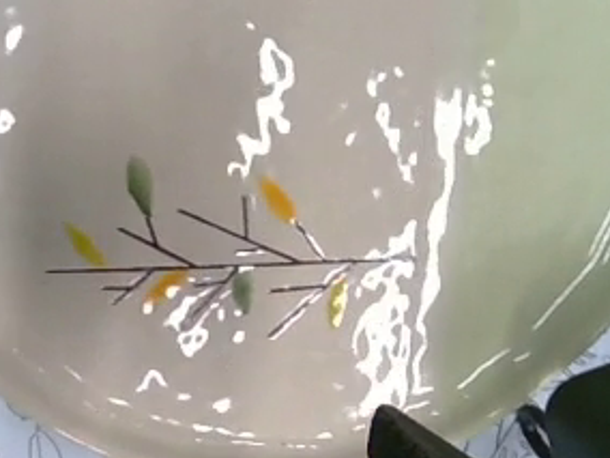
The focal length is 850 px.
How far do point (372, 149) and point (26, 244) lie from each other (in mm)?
88

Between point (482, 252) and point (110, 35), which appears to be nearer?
point (110, 35)

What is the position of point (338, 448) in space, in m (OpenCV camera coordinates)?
(0.009, 0.059, 0.228)

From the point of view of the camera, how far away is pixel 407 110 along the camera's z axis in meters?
0.218

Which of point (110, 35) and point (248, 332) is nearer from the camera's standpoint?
point (110, 35)

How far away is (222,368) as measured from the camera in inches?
8.55

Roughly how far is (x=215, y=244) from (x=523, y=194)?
0.081m

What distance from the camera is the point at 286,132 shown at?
0.689ft

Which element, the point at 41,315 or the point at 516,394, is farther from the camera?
the point at 516,394

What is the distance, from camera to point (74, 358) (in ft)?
0.677

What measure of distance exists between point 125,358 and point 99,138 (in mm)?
56

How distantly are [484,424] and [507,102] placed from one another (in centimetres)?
8.5

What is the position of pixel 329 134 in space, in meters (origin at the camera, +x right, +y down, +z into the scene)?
(0.005, -0.023, 0.213)

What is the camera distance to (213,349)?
0.215m

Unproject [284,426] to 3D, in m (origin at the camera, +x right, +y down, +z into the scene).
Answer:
(-0.006, 0.053, 0.225)

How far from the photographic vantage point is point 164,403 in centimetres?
21.5

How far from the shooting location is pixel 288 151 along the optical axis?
211 millimetres

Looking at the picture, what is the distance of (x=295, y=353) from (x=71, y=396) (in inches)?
2.32

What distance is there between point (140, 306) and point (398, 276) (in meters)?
0.067

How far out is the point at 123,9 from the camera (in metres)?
0.195

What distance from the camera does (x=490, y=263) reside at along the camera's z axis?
231mm
